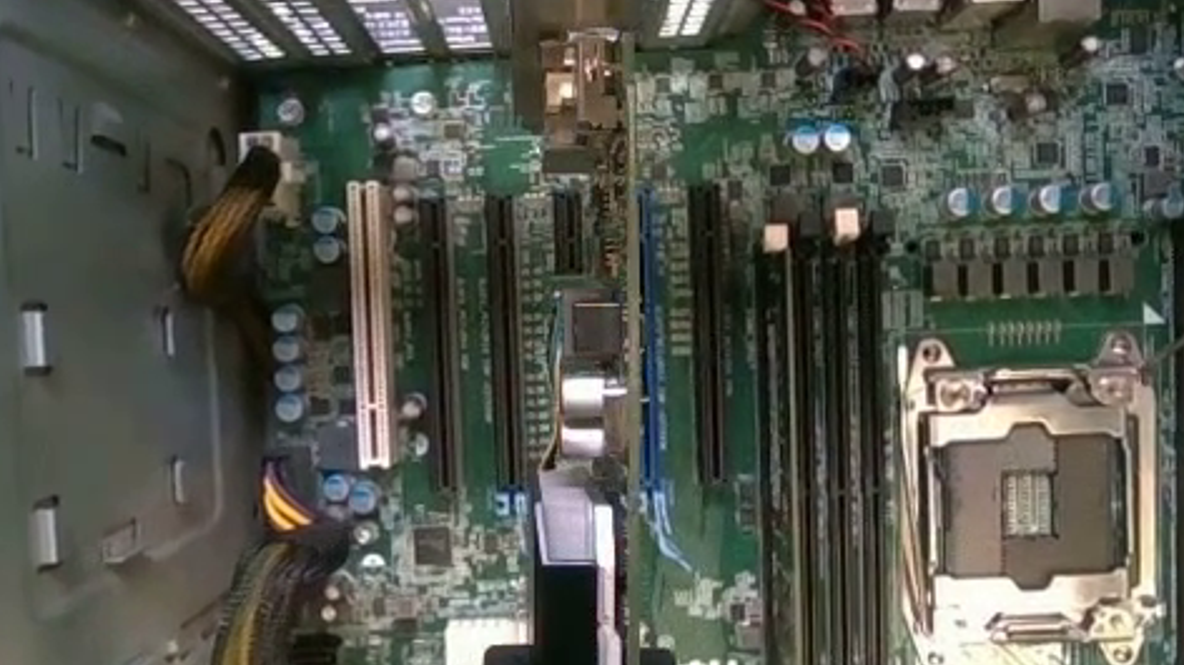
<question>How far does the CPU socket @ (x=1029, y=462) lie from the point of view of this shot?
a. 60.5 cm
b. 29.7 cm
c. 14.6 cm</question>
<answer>b.</answer>
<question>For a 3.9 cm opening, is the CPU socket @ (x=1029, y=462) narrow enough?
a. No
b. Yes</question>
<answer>a.</answer>
